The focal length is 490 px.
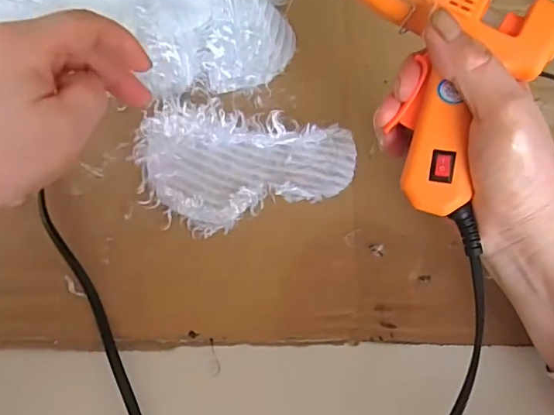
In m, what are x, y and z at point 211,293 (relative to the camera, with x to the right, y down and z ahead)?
(-0.036, 0.049, 0.284)

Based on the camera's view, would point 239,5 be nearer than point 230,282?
No

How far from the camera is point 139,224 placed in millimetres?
303

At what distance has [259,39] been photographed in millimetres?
368

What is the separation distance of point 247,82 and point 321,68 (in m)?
0.057

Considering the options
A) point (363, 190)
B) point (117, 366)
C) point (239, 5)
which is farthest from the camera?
point (239, 5)

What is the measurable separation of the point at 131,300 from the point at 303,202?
0.372ft

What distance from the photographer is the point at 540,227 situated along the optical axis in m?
0.216

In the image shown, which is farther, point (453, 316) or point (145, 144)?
point (145, 144)

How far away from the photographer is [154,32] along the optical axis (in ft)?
1.121

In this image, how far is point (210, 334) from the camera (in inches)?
10.72

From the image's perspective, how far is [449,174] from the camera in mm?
231

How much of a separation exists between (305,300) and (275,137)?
11.1 cm

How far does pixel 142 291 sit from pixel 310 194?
0.368ft

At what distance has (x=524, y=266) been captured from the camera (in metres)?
0.229

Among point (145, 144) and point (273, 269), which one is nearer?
point (273, 269)

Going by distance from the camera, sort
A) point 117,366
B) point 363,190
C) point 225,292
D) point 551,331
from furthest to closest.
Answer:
1. point 363,190
2. point 225,292
3. point 117,366
4. point 551,331

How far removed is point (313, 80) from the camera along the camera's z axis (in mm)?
365

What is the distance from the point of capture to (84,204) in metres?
0.312

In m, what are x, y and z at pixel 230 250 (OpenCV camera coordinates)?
(-0.027, 0.025, 0.295)

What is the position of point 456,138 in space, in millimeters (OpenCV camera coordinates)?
(86, -33, 229)

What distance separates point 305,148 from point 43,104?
0.513 feet

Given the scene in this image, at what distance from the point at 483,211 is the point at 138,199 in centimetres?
20.1
